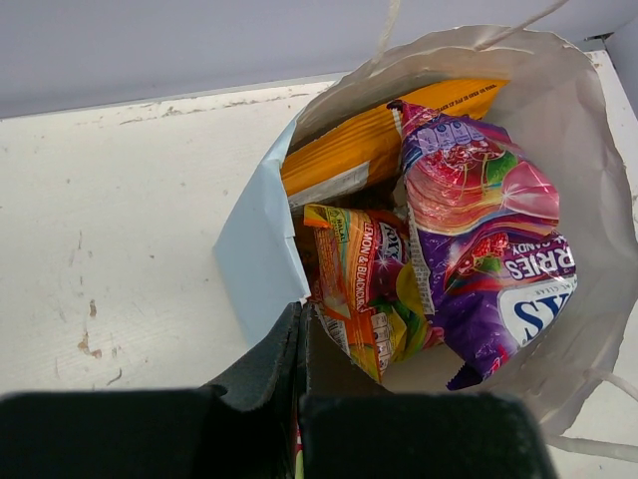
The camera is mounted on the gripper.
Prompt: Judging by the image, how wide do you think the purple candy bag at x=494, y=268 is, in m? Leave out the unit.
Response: 0.076

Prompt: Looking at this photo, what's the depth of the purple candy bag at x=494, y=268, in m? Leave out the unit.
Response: 0.179

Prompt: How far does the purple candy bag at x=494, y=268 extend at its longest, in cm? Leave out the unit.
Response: 11.7

